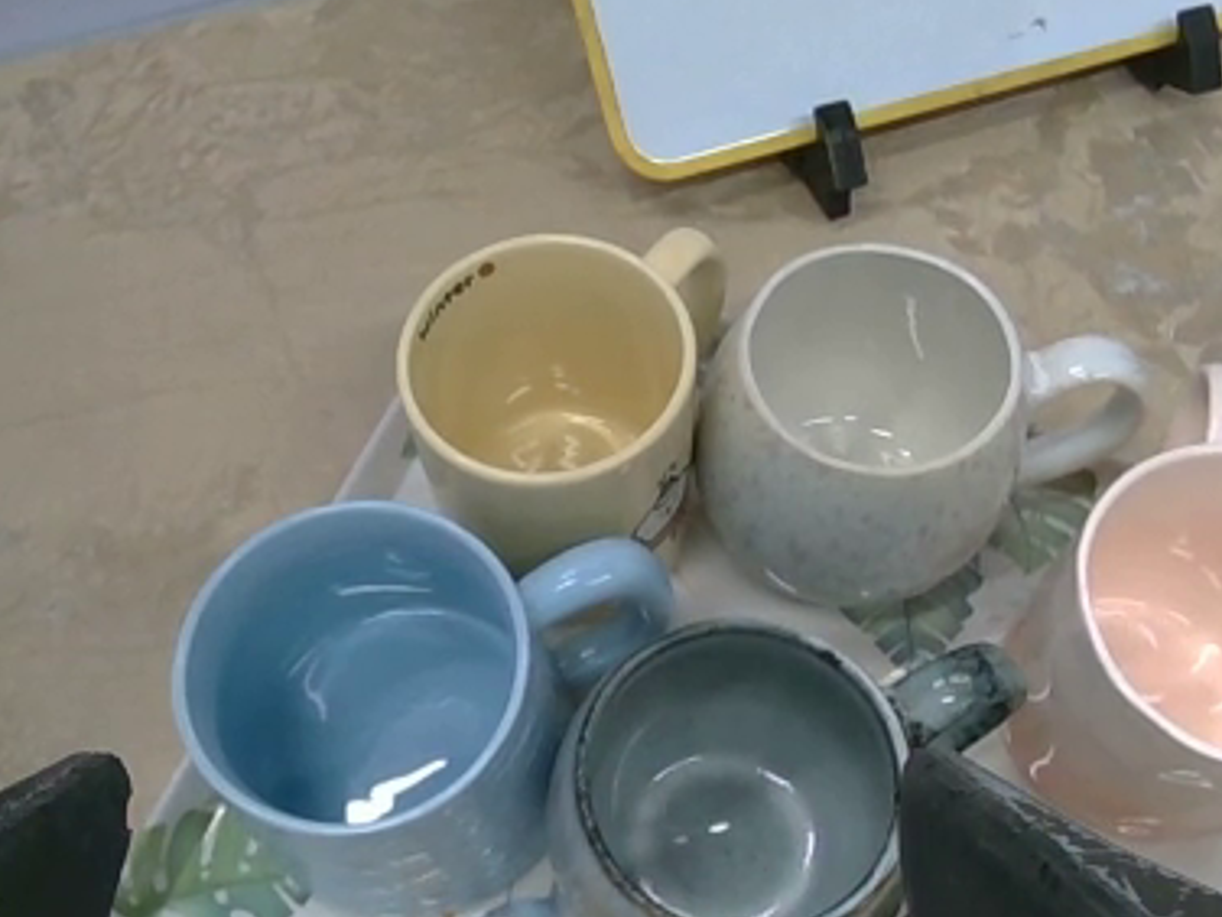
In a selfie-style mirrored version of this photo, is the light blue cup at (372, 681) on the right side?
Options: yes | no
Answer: yes
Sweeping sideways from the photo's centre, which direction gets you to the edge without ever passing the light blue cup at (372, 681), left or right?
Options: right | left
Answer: right
